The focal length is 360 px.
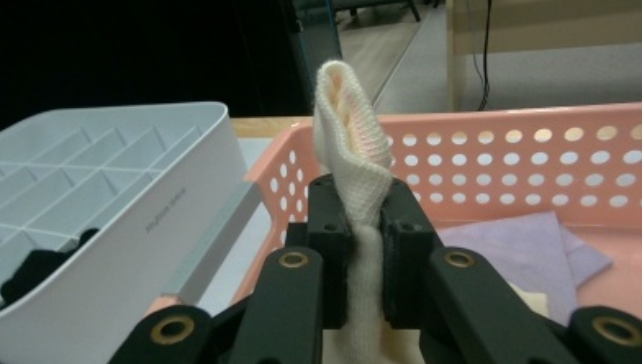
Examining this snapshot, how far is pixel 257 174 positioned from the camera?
0.703 ft

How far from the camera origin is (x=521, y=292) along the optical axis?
0.173 metres

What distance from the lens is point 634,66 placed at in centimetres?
151.5

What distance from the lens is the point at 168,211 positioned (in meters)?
0.259

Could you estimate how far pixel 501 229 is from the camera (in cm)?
21.9

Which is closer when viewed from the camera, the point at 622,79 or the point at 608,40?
the point at 608,40

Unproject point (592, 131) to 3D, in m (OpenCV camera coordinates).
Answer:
(0.148, -0.027, 0.191)

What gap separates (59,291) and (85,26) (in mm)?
1119

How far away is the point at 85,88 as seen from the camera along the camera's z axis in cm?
104.4

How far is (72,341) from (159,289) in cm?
6.1

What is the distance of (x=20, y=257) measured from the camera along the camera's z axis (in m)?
0.282

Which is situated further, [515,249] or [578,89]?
[578,89]

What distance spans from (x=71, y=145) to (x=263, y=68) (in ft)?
3.407

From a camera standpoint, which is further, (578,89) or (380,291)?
(578,89)

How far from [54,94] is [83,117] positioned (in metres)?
0.726

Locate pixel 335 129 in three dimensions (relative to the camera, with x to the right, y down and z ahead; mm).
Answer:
(4, -15, 101)

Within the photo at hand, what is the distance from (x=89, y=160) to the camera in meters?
0.391

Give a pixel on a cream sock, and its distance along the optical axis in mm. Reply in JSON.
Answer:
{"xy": [354, 143], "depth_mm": 104}
